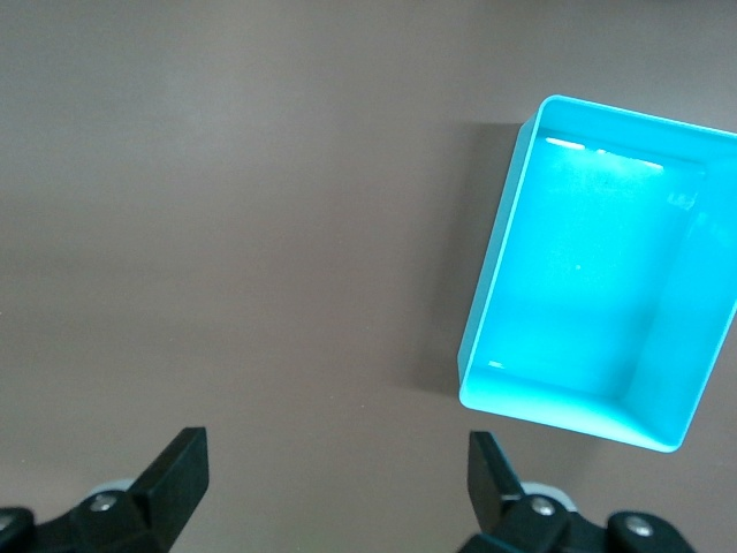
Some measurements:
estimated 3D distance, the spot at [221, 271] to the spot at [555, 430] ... 47.7cm
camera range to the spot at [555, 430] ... 57.8cm
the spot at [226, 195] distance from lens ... 54.4cm
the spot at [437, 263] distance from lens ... 54.6cm
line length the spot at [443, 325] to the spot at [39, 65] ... 58.0cm
